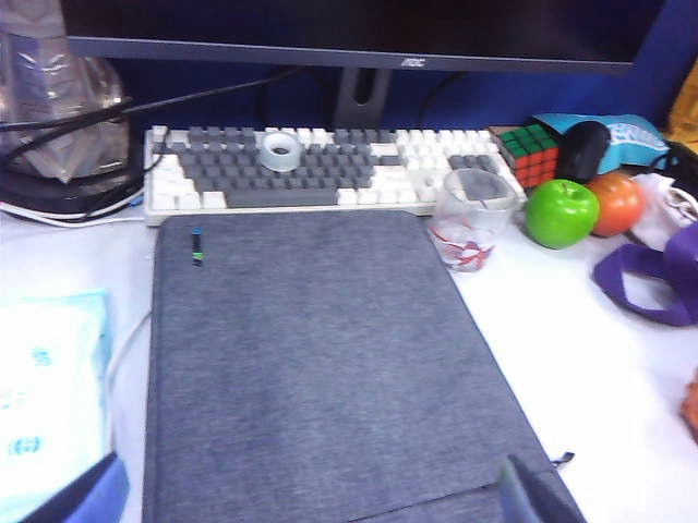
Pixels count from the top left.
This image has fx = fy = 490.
Check: pixel (x=171, y=163) nearer than 30 cm to camera?
No
Depth to pixel (x=490, y=462), please.
35.0 cm
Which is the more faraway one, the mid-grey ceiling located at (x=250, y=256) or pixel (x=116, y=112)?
Not found
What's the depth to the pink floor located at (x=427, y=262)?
No pink floor in this image
